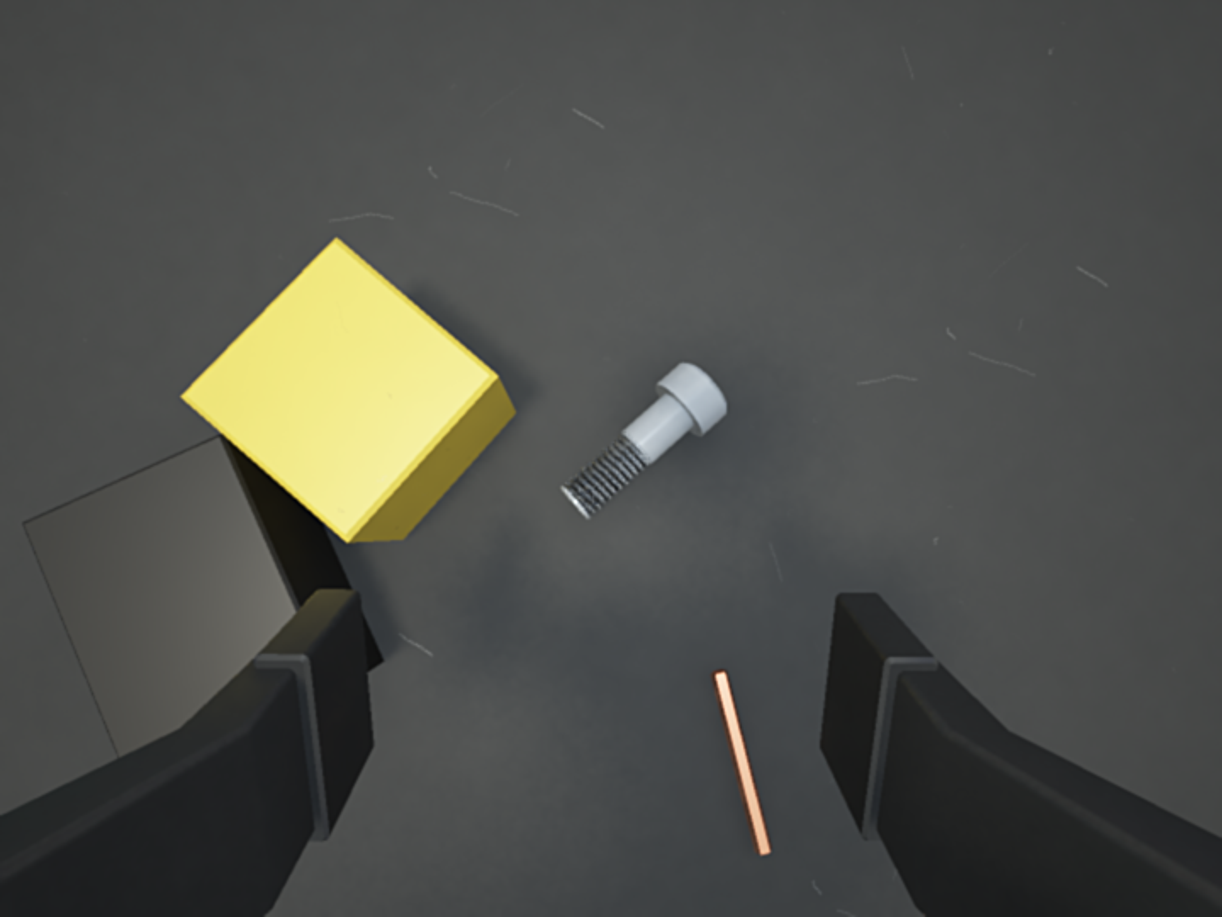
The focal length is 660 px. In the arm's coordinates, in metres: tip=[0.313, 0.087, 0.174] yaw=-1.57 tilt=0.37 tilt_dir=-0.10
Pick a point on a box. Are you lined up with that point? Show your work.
Box: at (180, 581)
Where the gripper would land: (587, 605)
Error right in the image ≈ -0.088 m
Error up in the image ≈ 0.009 m
Image right, in the arm's axes = (cos(yaw), sin(yaw)) = (cos(-1.57), sin(-1.57)) = (0.001, -1.000)
Image up, in the arm's axes = (-sin(yaw), cos(yaw)) = (1.000, 0.001)
Move = error right * image right + error up * image up = -0.088 * (0.001, -1.000) + 0.009 * (1.000, 0.001) = (0.009, 0.088) m
Goal = tip + move = (0.313, 0.087) + (0.009, 0.088) = (0.322, 0.175) m
Length of the move = sqrt(0.009^2 + 0.088^2) = 0.088 m
Lined up (within 0.02 m)? 0.088 >= 0.02, so no
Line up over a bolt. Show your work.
Bolt: at (650, 435)
Where the gripper would land: (587, 605)
Error right in the image ≈ 0.016 m
Error up in the image ≈ 0.045 m
Image right, in the arm's axes = (cos(yaw), sin(yaw)) = (cos(-1.57), sin(-1.57)) = (0.001, -1.000)
Image up, in the arm's axes = (-sin(yaw), cos(yaw)) = (1.000, 0.001)
Move = error right * image right + error up * image up = 0.016 * (0.001, -1.000) + 0.045 * (1.000, 0.001) = (0.045, -0.016) m
Goal = tip + move = (0.313, 0.087) + (0.045, -0.016) = (0.358, 0.071) m
Length of the move = sqrt(0.045^2 + (-0.016)^2) = 0.048 m
Lined up to begin with (within 0.02 m)? 0.048 >= 0.02, so no
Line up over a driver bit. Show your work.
Driver bit: at (740, 761)
Where the gripper would land: (587, 605)
Error right in the image ≈ 0.041 m
Error up in the image ≈ -0.040 m
Image right, in the arm's axes = (cos(yaw), sin(yaw)) = (cos(-1.57), sin(-1.57)) = (0.001, -1.000)
Image up, in the arm's axes = (-sin(yaw), cos(yaw)) = (1.000, 0.001)
Move = error right * image right + error up * image up = 0.041 * (0.001, -1.000) + (-0.040) * (1.000, 0.001) = (-0.040, -0.041) m
Goal = tip + move = (0.313, 0.087) + (-0.040, -0.041) = (0.273, 0.046) m
Length of the move = sqrt((-0.040)^2 + (-0.041)^2) = 0.057 m
Lined up to begin with (within 0.02 m)? 0.057 >= 0.02, so no
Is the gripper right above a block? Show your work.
Block: at (353, 399)
Where the gripper would land: (587, 605)
Error right in the image ≈ -0.050 m
Error up in the image ≈ 0.048 m
Image right, in the arm's axes = (cos(yaw), sin(yaw)) = (cos(-1.57), sin(-1.57)) = (0.001, -1.000)
Image up, in the arm's axes = (-sin(yaw), cos(yaw)) = (1.000, 0.001)
Move = error right * image right + error up * image up = -0.050 * (0.001, -1.000) + 0.048 * (1.000, 0.001) = (0.048, 0.050) m
Goal = tip + move = (0.313, 0.087) + (0.048, 0.050) = (0.361, 0.137) m
Length of the move = sqrt(0.048^2 + 0.050^2) = 0.069 m
Lined up (within 0.02 m)? 0.069 >= 0.02, so no
